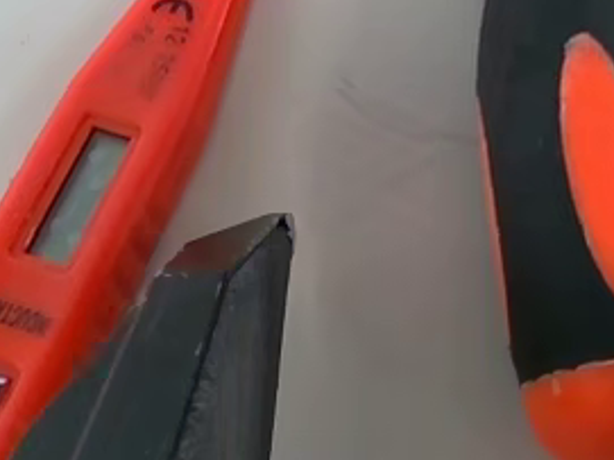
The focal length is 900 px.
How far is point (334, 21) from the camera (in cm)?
12.5
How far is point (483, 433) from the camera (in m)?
0.102
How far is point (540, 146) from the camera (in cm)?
9.7
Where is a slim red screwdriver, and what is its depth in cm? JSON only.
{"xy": [84, 211], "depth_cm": 10.6}
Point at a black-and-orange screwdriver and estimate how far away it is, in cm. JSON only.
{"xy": [592, 173], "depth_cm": 9.5}
